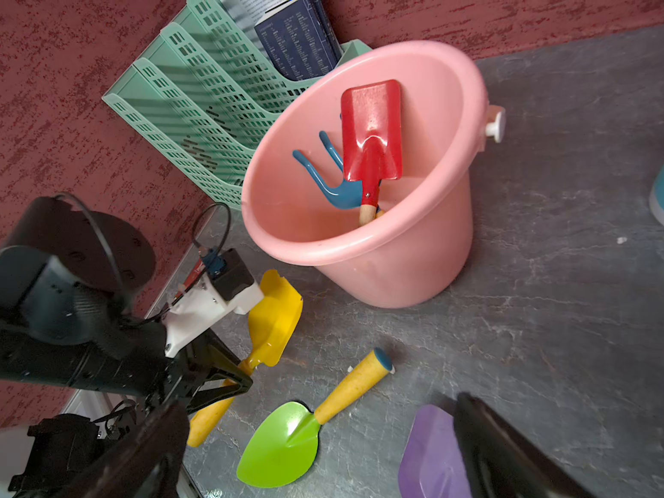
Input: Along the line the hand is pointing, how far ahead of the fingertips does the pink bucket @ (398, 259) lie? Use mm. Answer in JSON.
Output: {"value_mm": 138}
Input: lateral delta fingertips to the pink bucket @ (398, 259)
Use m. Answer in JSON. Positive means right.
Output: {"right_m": 0.062}
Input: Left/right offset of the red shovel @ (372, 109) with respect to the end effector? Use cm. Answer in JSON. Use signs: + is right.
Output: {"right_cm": 5.5}
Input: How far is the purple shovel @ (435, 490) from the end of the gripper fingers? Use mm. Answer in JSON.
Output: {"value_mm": 230}
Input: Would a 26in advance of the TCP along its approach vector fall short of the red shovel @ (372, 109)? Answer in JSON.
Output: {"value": false}
